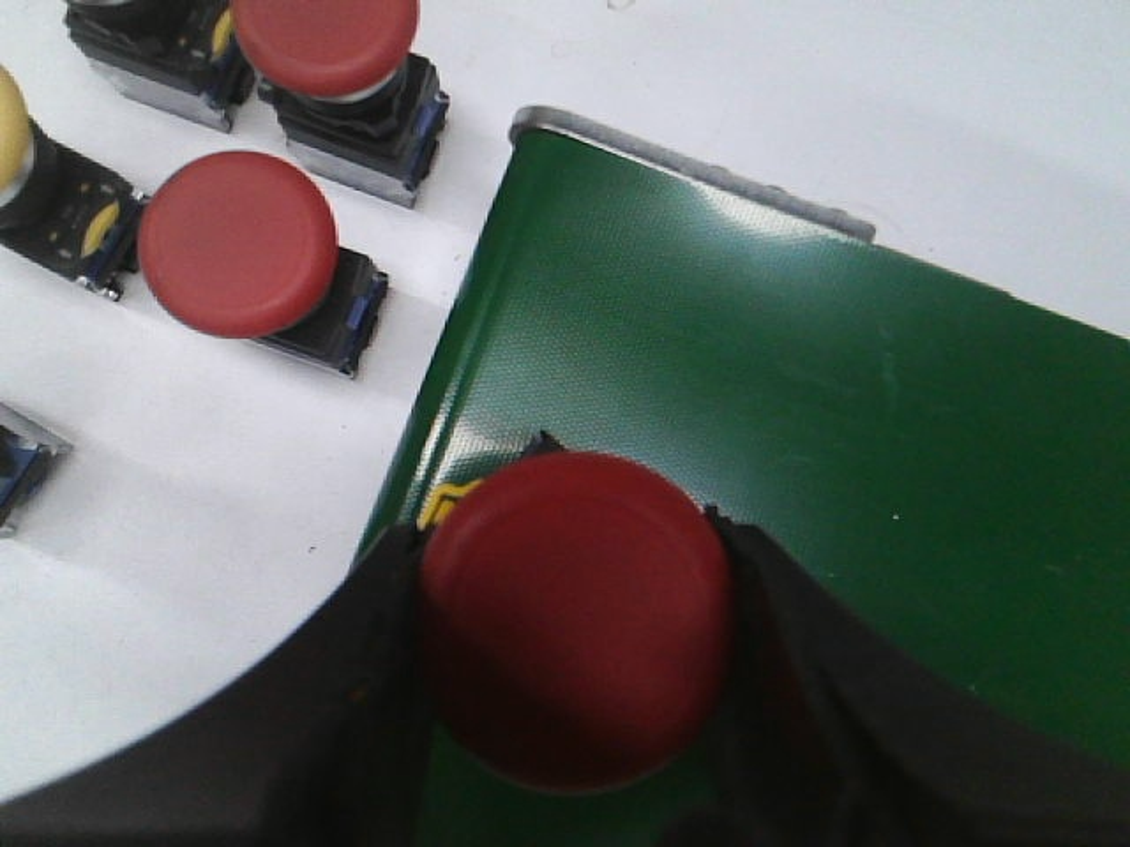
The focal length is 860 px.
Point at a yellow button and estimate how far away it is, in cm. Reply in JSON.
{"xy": [13, 110], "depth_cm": 17.3}
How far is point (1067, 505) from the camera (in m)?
0.182
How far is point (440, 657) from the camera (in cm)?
10.5
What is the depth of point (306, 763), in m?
0.065
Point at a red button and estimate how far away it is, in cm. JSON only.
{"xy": [237, 239], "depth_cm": 17.1}
